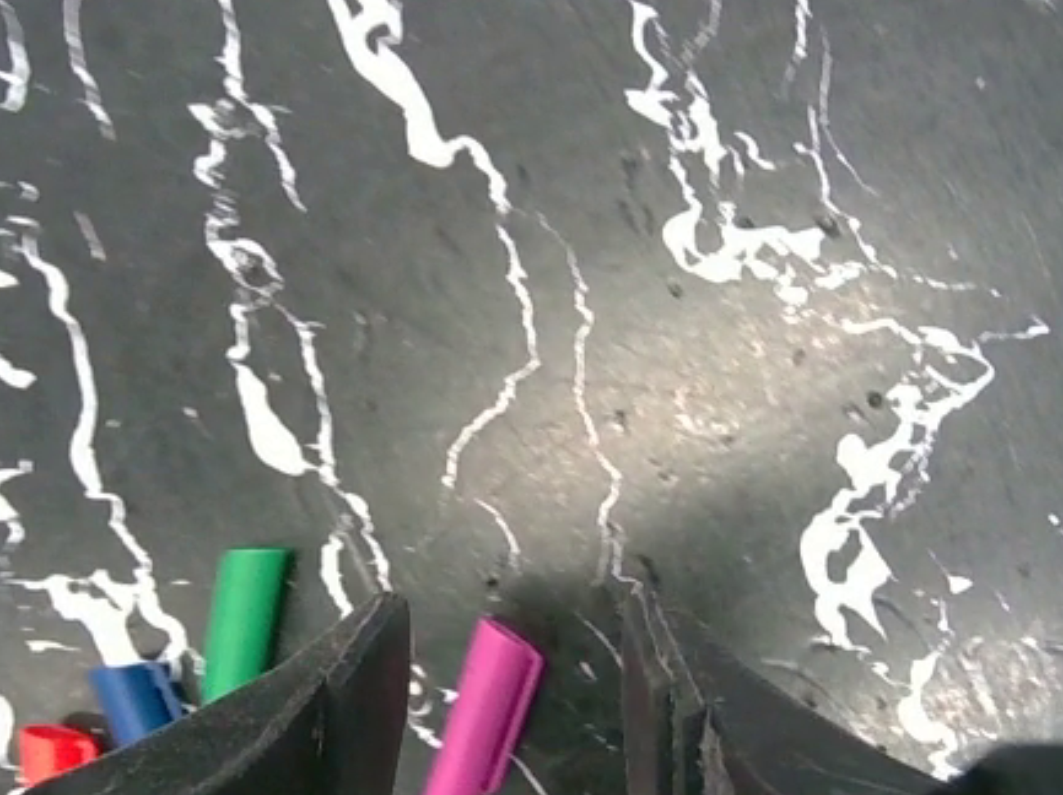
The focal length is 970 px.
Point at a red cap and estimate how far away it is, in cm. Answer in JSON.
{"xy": [50, 749], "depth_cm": 20.6}
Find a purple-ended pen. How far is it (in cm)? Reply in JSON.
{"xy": [502, 671], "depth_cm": 19.5}
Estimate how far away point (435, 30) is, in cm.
20.5
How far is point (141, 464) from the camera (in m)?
0.214
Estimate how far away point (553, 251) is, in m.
0.202
